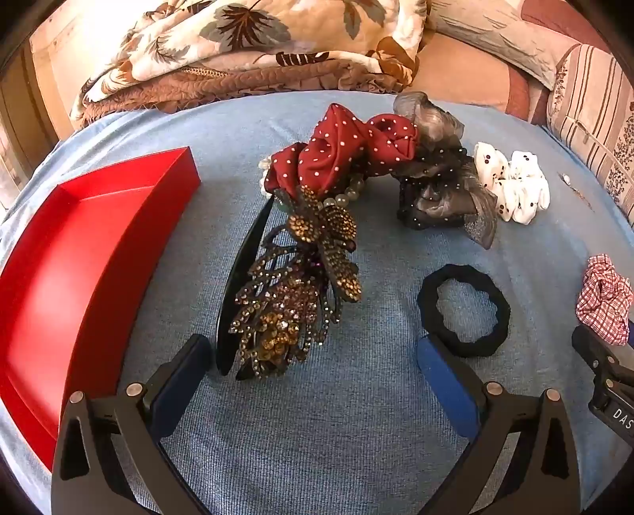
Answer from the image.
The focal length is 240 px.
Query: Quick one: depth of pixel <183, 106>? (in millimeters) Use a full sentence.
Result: From the lens, pixel <183, 106> is about 333 millimeters away.
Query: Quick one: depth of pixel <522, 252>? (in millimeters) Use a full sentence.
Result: From the lens, pixel <522, 252> is about 119 millimeters away.
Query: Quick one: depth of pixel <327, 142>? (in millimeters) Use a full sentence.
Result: From the lens, pixel <327, 142> is about 93 millimeters away.
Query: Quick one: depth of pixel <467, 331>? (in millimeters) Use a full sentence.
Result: From the lens, pixel <467, 331> is about 96 millimeters away.
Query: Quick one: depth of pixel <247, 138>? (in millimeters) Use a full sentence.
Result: From the lens, pixel <247, 138> is about 214 millimeters away.
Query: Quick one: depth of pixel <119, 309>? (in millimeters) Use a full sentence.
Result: From the lens, pixel <119, 309> is about 101 millimeters away.
